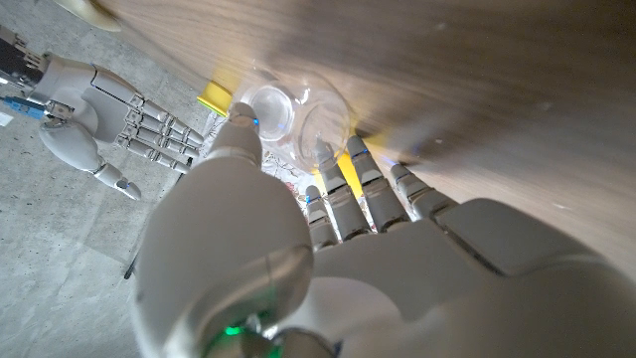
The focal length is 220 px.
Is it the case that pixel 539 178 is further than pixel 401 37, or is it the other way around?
pixel 539 178

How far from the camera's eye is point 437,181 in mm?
176

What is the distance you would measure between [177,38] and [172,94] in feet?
2.626

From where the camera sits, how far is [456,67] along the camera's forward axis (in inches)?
2.46

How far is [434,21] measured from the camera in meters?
0.053

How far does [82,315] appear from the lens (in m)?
0.981

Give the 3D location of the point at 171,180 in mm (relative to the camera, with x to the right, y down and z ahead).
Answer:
(-658, -19, 1027)

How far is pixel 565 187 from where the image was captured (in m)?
0.088

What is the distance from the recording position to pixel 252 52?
0.142 metres

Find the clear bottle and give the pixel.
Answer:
[301,117]

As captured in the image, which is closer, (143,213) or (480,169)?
(480,169)

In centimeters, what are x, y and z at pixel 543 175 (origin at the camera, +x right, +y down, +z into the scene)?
(9.2, -0.3, 8.8)

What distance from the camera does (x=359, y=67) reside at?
89 mm

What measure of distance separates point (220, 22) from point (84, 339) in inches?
61.21

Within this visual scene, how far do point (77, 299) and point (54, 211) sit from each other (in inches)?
16.68

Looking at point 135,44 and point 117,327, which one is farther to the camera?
point 117,327

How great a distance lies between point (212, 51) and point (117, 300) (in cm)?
139.1

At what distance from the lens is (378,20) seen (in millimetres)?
63
